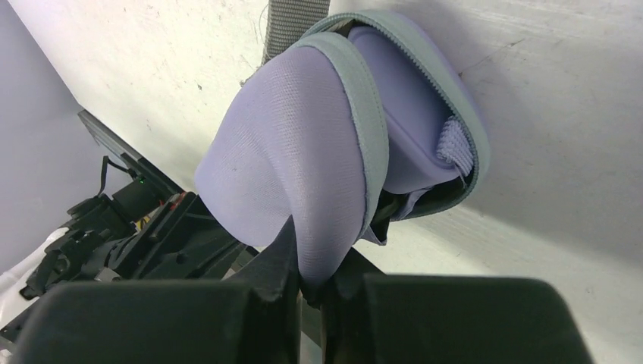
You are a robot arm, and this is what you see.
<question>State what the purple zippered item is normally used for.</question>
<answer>Storing or carrying small things</answer>
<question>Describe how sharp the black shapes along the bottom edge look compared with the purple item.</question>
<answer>The black shapes at the bottom look blurrier than the purple item.</answer>
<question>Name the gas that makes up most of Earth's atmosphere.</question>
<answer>Nitrogen</answer>
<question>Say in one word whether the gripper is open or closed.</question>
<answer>Closed</answer>
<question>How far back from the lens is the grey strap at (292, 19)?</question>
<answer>About 134 millimeters.</answer>
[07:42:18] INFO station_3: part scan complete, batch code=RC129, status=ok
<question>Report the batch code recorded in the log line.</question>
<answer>The batch code is RC129.</answer>
